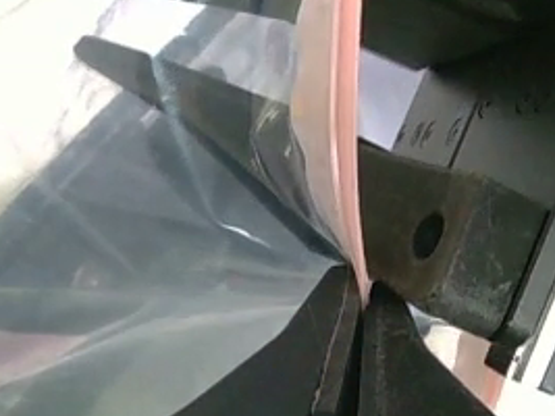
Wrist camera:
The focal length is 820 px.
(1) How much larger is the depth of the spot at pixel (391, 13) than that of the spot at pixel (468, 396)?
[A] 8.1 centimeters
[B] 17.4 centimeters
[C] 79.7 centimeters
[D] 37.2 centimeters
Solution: A
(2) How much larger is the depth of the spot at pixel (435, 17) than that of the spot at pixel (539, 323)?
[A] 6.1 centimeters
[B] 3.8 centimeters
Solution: B
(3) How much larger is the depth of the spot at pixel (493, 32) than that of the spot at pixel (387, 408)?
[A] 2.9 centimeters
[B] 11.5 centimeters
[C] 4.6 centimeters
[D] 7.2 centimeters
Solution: D
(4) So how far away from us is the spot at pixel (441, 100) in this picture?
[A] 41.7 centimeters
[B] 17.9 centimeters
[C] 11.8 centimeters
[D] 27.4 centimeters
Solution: B
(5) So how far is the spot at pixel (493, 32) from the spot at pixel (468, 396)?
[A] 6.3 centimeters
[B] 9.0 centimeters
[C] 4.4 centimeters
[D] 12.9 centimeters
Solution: B
